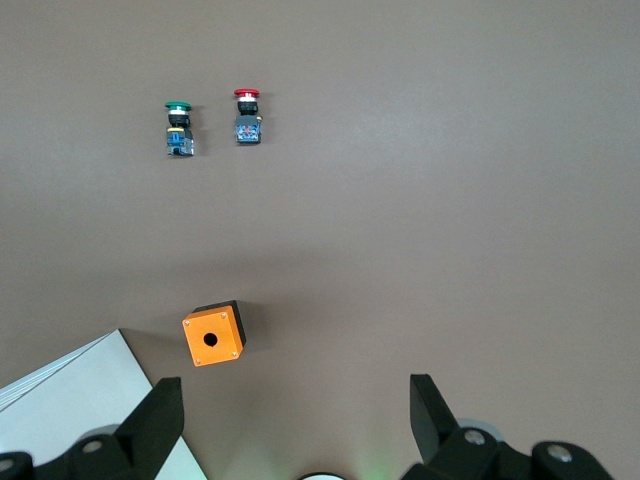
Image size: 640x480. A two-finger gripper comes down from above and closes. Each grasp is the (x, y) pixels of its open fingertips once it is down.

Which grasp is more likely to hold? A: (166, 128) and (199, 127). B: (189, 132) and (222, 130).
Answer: A

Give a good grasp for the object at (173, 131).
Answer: [[179, 158], [181, 100]]

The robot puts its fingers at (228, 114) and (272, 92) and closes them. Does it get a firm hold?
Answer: Yes

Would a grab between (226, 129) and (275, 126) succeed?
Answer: Yes

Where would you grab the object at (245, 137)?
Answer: [[232, 118], [268, 116]]

